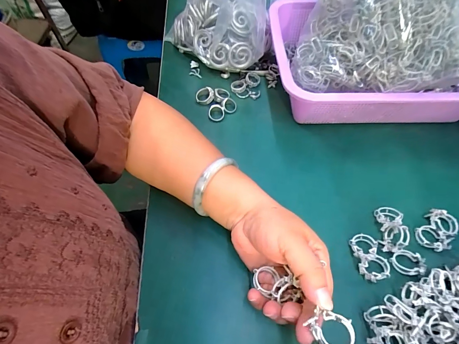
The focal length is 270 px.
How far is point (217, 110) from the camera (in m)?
0.396
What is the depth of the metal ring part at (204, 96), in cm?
40.8
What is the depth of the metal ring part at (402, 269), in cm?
28.9
